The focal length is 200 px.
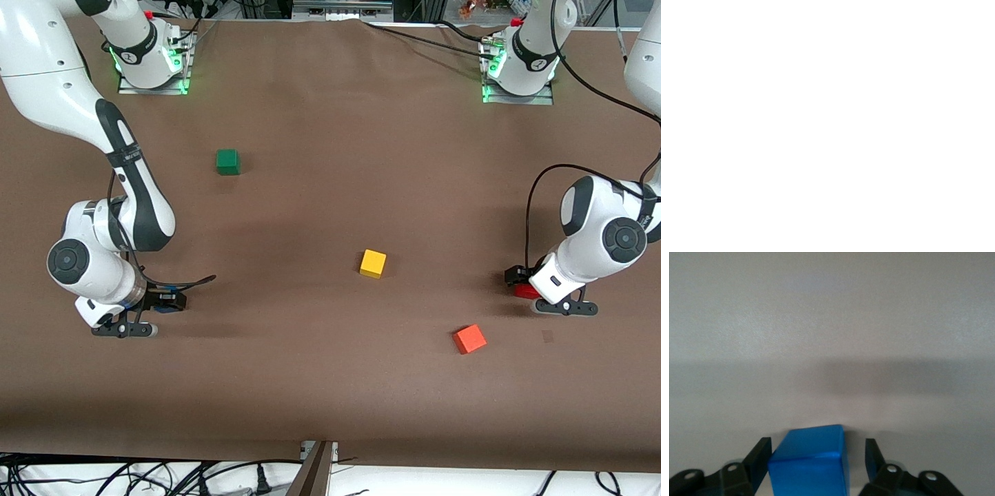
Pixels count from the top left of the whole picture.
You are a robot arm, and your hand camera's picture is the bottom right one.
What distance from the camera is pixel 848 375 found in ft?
0.53

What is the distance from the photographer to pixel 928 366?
0.16 meters

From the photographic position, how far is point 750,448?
0.18 m

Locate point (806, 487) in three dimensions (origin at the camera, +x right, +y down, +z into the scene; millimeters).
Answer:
(-17, 74, 128)

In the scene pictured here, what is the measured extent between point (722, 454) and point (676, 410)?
57 mm

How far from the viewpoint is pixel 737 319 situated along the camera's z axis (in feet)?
0.53

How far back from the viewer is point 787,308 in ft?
0.52

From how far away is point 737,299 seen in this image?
0.16 m

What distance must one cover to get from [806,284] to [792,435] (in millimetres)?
122

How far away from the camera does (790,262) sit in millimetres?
154

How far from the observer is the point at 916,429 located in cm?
16.4

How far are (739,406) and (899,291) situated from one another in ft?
0.54

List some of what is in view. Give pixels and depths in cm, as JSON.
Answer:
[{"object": "blue block", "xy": [809, 463], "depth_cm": 12.6}]

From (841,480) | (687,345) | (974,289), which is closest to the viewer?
(841,480)

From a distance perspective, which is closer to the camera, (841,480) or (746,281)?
(841,480)

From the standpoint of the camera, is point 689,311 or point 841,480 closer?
point 841,480

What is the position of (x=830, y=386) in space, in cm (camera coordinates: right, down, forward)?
(-0.3, 1.0, 16.4)

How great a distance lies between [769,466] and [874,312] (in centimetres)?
13.4
